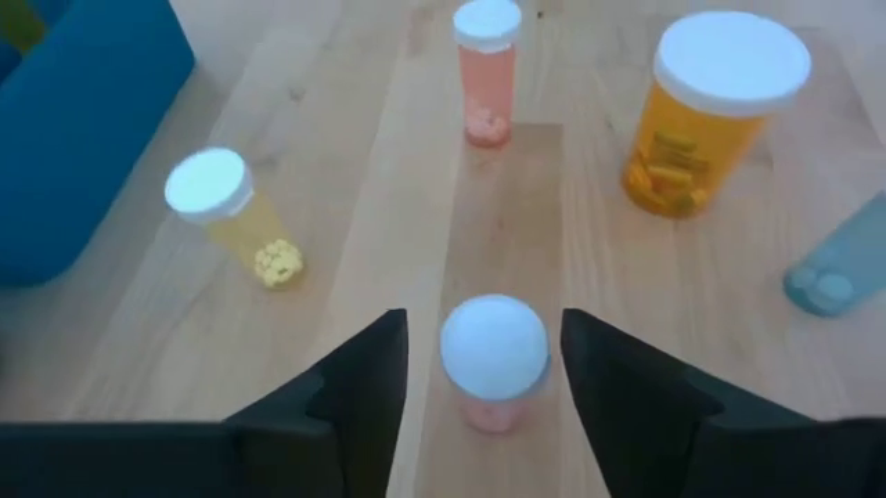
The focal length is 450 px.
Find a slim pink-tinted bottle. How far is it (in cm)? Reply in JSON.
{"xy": [493, 356], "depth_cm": 10.5}
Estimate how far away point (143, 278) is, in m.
0.20
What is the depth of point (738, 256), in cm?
17.8
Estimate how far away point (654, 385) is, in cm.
6.8
